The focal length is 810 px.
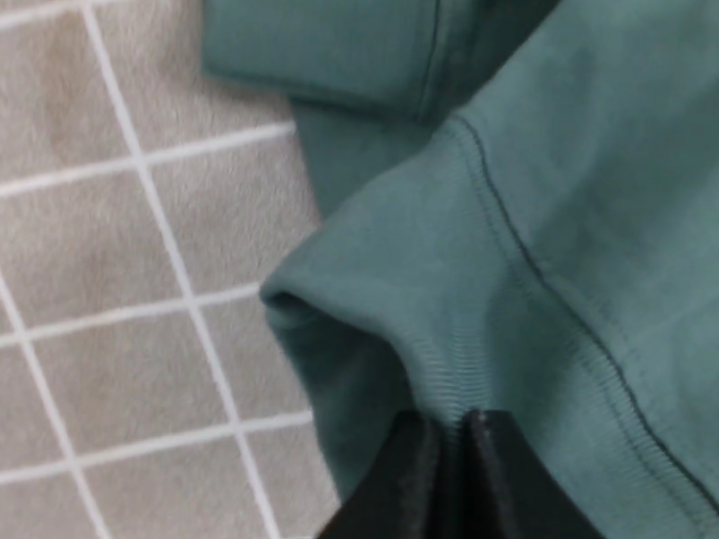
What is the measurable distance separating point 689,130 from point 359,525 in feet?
0.435

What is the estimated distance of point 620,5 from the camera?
6.98 inches

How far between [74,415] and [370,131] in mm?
114

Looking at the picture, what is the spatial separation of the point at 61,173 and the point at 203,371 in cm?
6.2

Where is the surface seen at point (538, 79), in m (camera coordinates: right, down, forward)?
(0.041, -0.043, 0.181)

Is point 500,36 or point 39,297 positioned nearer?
point 500,36

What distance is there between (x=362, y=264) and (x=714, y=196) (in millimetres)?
88

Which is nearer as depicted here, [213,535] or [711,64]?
[711,64]

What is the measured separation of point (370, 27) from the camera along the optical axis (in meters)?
0.189

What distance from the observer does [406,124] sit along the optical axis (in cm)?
19.5

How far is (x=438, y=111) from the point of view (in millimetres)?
193

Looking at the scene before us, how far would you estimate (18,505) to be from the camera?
24.0 cm

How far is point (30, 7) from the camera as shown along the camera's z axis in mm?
200

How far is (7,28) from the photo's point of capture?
20.2 cm

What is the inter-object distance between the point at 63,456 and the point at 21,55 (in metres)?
0.108

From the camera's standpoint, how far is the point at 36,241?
0.712ft

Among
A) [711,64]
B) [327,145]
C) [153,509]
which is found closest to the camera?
[711,64]

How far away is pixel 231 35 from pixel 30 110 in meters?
0.054

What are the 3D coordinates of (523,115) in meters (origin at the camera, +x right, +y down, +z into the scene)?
(0.037, -0.035, 0.181)

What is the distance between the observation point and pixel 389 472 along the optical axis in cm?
9.5

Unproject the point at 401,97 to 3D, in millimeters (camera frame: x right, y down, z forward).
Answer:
(10, -41, 193)

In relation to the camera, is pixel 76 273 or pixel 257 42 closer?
pixel 257 42

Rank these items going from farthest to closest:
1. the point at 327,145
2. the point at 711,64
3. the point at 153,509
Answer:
the point at 153,509
the point at 327,145
the point at 711,64
